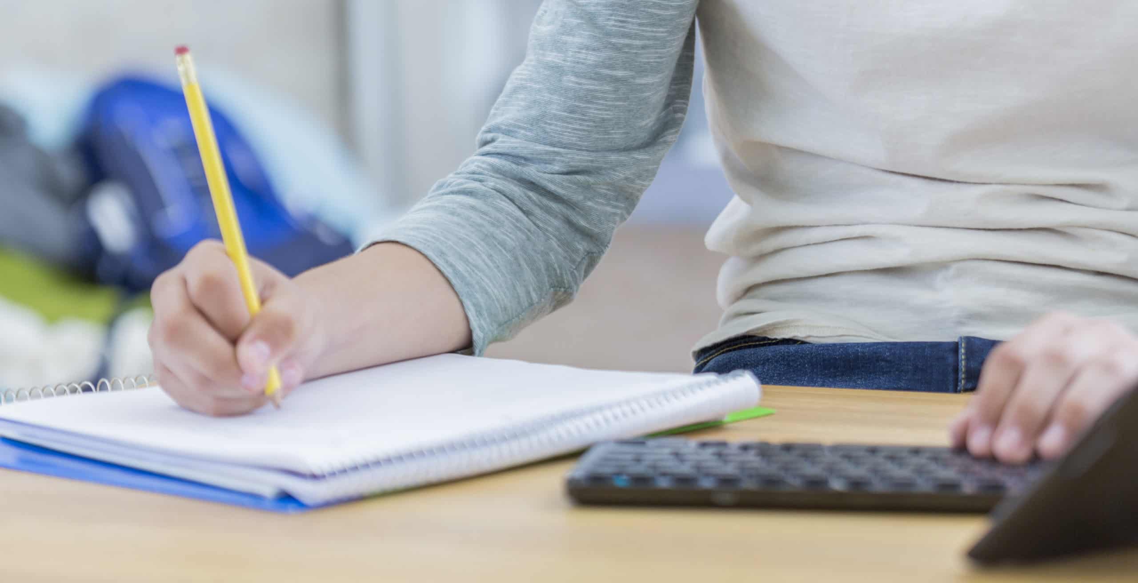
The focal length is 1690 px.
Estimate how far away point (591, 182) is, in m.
1.077
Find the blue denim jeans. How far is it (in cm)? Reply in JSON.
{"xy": [852, 363], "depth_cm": 99.2}
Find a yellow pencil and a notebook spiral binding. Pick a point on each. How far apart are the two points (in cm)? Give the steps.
Yellow pencil: at (222, 197), depth ~ 75.1 cm
Notebook spiral binding: at (528, 440), depth ~ 72.4 cm
Difference in the image plane ~ 17.3 cm
Depth difference = 75.1 - 72.4 = 2.7 cm
Straight-line distance = sqrt(difference in the image plane**2 + depth difference**2) = sqrt(17.3**2 + 2.7**2) = 17.5 cm
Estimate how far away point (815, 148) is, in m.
1.042
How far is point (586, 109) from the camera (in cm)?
106.5
